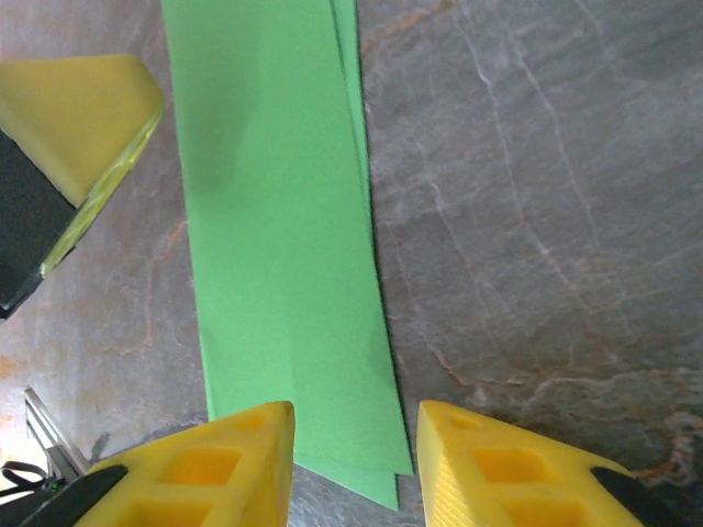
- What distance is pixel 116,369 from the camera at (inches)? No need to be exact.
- Somewhere near 11 in.
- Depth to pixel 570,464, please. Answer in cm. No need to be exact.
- I'd say 7 cm.
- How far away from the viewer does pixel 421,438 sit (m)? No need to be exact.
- About 0.09 m.
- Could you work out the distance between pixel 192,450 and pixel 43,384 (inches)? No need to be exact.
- Roughly 22 in.
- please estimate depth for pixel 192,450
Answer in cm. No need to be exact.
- Its depth is about 7 cm.
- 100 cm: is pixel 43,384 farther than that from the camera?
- Nope.
